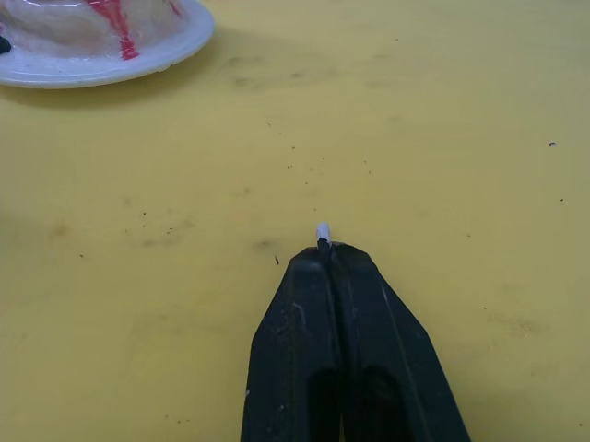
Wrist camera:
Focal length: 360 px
<question>Estimate the distance between the camera and the spot at pixel x=541, y=386.</question>
<answer>0.084 m</answer>
<question>farther from camera: the spot at pixel x=236, y=220 or the spot at pixel x=156, y=406?</question>
<answer>the spot at pixel x=236, y=220</answer>
<question>Looking at this photo, what's the depth of the spot at pixel x=171, y=70?</question>
<answer>0.182 m</answer>
<question>whether the spot at pixel x=94, y=260 is farther from the viewer than the spot at pixel x=313, y=326
Yes or no?</question>
<answer>yes</answer>
